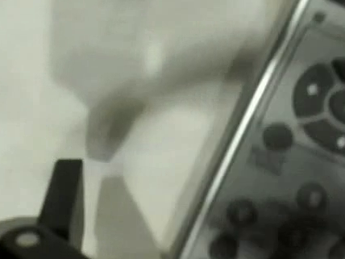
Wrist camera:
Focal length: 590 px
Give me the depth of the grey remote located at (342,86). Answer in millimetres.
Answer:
Its depth is about 152 mm.
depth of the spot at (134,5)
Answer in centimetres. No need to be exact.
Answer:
Depth: 18 cm.
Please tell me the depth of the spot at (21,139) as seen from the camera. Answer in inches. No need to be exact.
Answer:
Maybe 8 in.
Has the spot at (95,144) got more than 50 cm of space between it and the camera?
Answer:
nope
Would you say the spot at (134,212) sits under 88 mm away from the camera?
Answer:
nope
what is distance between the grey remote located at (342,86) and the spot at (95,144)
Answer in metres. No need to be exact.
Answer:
Approximately 0.09 m.
